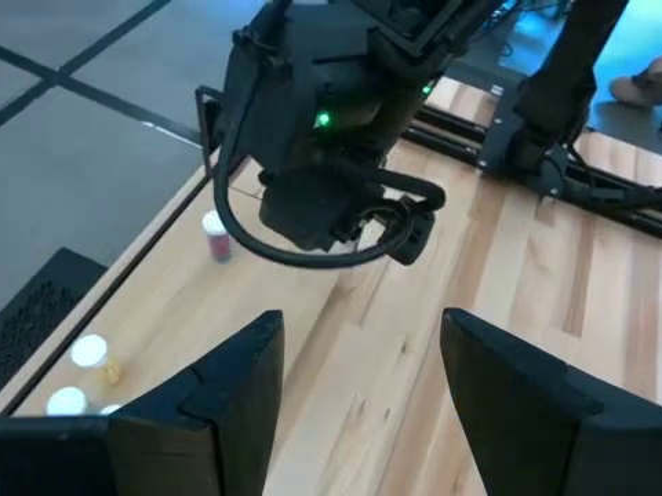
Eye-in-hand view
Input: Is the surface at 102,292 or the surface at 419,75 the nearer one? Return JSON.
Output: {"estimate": "surface at 419,75"}
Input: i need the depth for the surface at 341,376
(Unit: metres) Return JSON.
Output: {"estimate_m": 0.476}
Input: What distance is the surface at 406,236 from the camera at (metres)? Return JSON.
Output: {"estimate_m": 0.324}
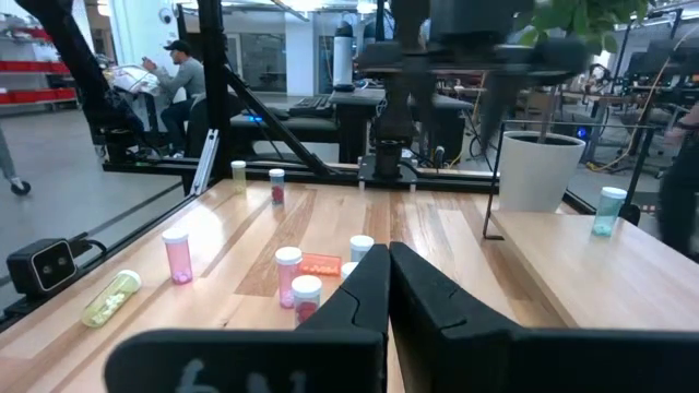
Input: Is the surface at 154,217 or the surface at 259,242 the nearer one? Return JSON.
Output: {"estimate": "surface at 259,242"}
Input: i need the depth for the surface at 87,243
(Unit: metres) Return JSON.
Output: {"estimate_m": 0.460}
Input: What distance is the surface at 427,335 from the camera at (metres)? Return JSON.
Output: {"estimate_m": 0.066}
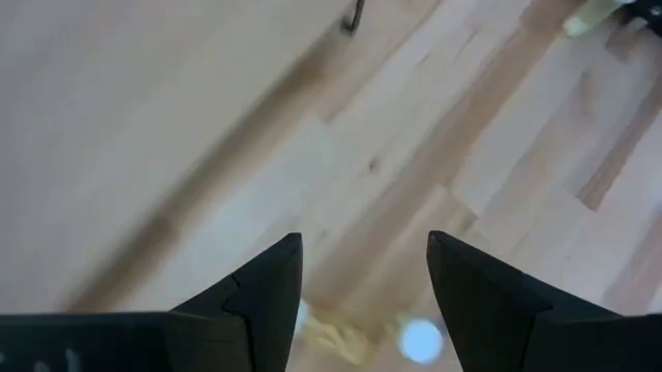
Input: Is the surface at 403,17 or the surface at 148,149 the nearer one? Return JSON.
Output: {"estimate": "surface at 148,149"}
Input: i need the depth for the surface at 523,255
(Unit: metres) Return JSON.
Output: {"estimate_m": 0.301}
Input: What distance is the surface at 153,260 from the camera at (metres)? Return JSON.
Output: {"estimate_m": 0.261}
